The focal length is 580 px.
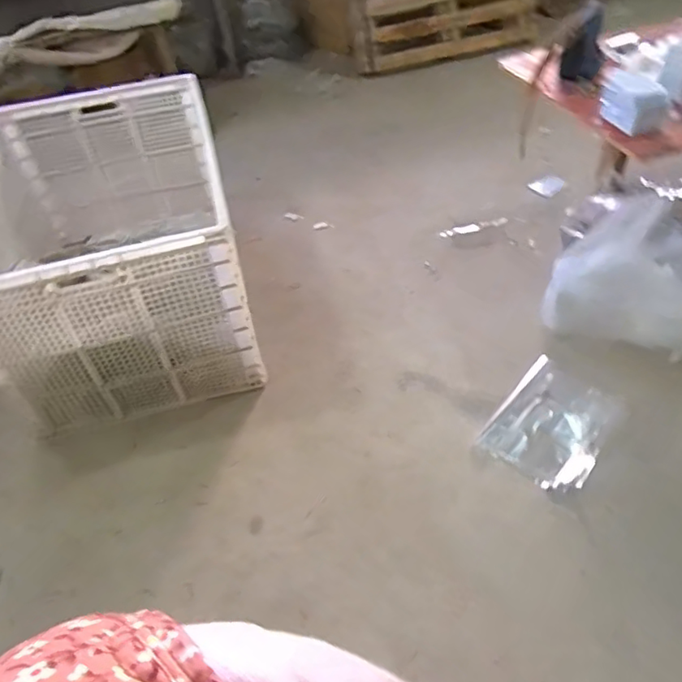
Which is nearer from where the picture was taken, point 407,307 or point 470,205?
point 407,307

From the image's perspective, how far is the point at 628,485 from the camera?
1.317 meters

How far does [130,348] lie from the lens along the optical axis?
4.754ft

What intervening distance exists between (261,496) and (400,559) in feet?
1.154

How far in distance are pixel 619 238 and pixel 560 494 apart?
0.667 metres

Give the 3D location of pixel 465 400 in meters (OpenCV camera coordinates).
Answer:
(0.333, 0.161, 1.542)

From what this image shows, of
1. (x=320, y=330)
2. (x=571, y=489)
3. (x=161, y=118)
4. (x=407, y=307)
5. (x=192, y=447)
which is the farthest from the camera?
(x=161, y=118)

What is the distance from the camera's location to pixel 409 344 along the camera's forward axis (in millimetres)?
1701

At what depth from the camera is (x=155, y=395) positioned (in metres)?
1.540

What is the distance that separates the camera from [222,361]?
1.529 meters

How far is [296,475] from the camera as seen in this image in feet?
4.531

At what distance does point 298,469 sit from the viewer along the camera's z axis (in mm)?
1388

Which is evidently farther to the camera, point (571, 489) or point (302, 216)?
point (302, 216)

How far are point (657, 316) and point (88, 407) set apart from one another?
4.876 ft

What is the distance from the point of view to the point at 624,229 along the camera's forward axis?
4.850 ft

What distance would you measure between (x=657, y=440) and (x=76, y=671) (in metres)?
1.565

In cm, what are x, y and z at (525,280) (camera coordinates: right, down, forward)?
(59.2, -19.3, 186.2)

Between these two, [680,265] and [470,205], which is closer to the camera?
[680,265]

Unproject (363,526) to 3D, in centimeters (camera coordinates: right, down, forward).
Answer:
(5.0, 42.4, 130.5)

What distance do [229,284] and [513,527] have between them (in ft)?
2.830

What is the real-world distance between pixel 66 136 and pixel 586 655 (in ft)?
6.845

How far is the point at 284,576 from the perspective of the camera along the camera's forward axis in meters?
1.254

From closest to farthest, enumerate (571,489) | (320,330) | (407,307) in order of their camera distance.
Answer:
(571,489) < (320,330) < (407,307)
